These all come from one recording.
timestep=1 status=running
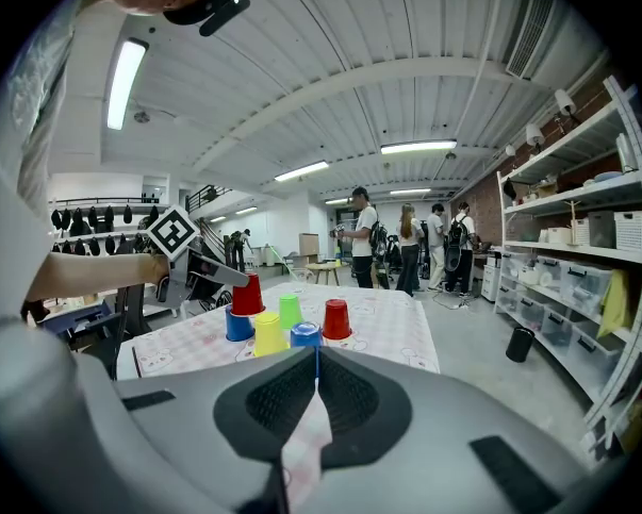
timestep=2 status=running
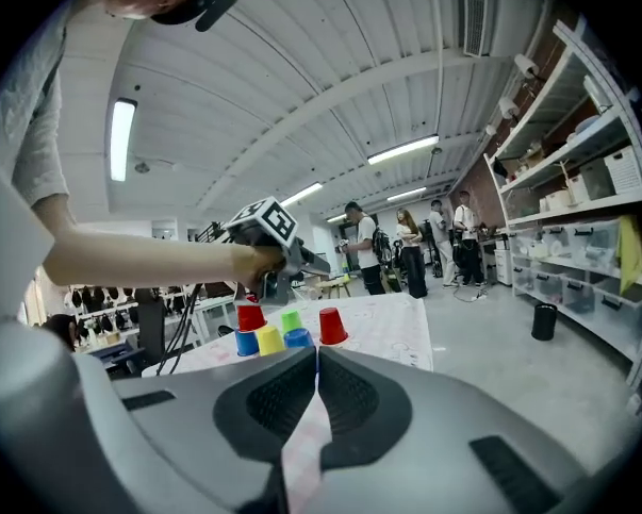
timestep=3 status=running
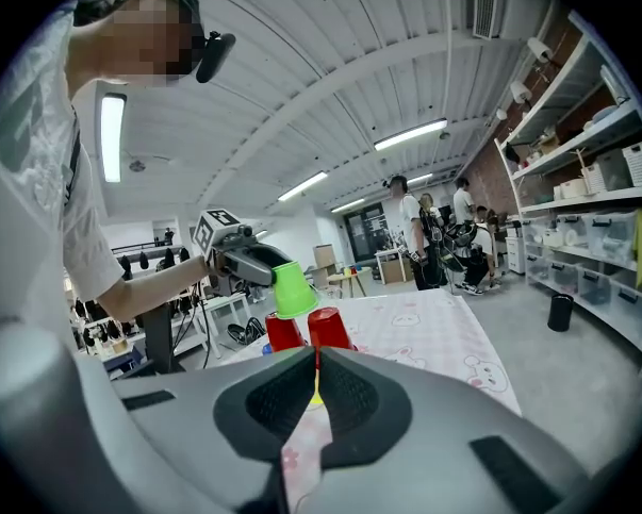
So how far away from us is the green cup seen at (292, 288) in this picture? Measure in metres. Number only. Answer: 0.23
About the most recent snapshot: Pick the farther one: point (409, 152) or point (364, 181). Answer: point (364, 181)
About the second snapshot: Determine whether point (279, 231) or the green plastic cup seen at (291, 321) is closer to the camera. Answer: point (279, 231)
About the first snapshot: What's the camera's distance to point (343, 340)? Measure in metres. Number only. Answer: 0.32
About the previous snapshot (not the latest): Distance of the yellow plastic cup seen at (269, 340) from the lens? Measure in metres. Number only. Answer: 0.30
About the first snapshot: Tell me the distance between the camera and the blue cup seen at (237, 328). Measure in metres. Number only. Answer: 0.32
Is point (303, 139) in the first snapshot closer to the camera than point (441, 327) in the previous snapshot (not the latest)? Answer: no
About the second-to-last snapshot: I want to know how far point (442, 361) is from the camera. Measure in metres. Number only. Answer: 1.02
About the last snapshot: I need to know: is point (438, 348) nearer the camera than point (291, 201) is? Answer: yes
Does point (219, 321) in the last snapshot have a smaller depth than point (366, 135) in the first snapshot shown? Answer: no
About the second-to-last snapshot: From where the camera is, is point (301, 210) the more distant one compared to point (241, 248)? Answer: yes
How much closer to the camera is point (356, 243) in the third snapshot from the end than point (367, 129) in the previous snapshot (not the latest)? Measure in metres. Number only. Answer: 0.34
